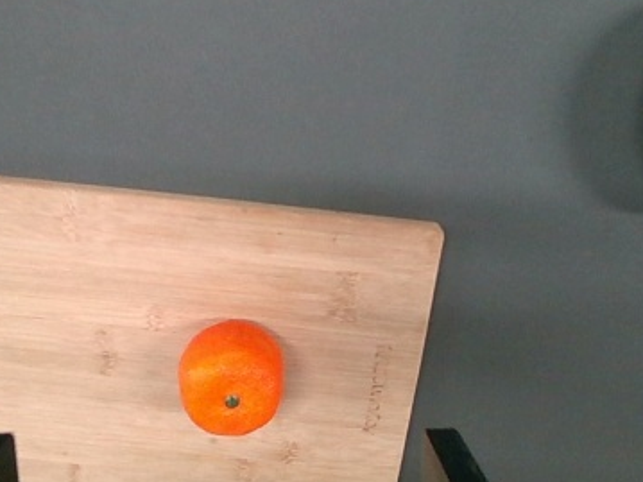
(1) If the photo were rotated 180 degrees, which side would the cutting board at (76, 291) end up on, right or left? Return JSON.
Solution: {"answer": "right"}
(2) If the camera wanted to lean toward the cutting board at (76, 291), which way would it lean, left or right? Return JSON.
Solution: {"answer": "left"}
